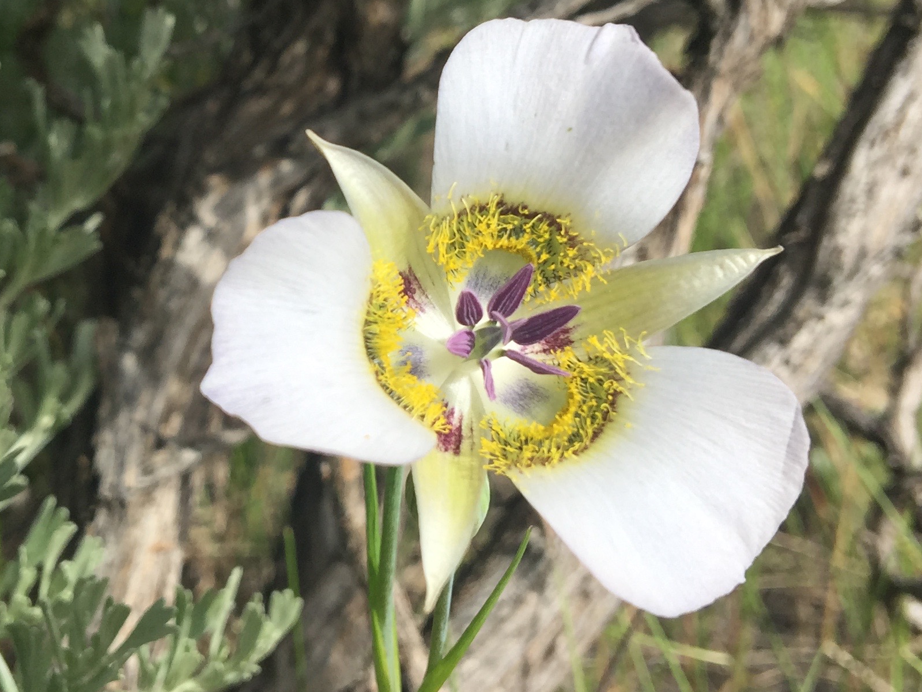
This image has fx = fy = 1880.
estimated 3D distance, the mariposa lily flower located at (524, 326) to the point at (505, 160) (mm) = 20
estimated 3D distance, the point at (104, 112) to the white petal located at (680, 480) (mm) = 130
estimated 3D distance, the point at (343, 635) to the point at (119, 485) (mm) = 46
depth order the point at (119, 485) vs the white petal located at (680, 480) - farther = point at (119, 485)
